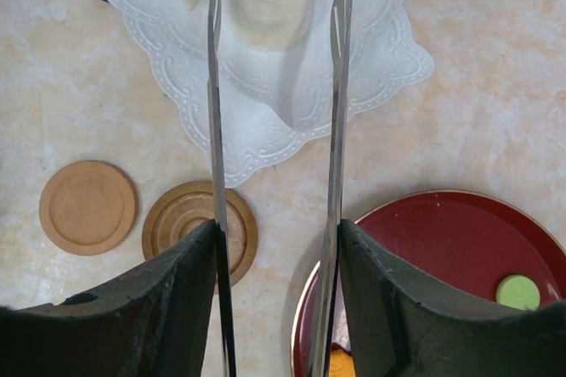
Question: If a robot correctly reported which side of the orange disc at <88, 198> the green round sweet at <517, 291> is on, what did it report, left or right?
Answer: right

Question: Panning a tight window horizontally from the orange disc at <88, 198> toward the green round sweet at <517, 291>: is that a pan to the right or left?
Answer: right

